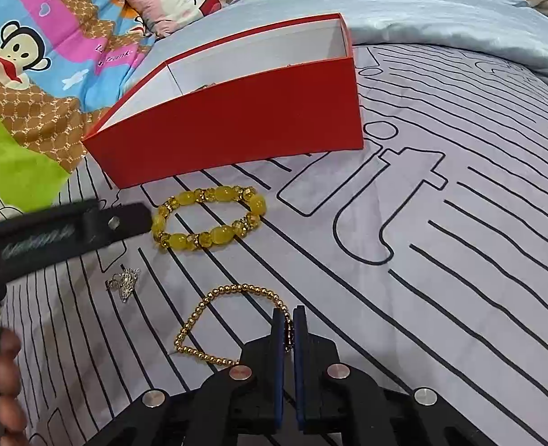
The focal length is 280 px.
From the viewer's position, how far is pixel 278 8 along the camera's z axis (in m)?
0.500

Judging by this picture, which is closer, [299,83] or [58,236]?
[58,236]

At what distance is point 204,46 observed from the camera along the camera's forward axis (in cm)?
29.0

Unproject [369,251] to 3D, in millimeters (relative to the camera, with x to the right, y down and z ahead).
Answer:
(47, 13, 133)

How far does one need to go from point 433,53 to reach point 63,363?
1.591 ft

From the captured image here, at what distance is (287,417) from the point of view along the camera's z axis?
0.097 metres

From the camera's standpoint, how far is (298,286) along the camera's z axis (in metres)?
0.134

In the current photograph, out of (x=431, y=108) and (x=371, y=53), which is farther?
(x=371, y=53)

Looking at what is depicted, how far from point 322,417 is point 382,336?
0.058 meters

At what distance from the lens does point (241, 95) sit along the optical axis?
0.157 metres

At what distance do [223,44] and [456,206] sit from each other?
305 mm

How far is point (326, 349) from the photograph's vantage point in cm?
8.9

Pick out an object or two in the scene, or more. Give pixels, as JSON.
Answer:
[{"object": "gold bead chain", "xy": [217, 325]}]

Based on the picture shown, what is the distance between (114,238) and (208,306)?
6.0 centimetres

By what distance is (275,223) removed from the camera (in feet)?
0.530

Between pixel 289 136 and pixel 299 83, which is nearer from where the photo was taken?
pixel 299 83

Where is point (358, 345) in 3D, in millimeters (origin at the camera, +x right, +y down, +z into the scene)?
(36, 52, 107)

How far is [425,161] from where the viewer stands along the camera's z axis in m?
0.157
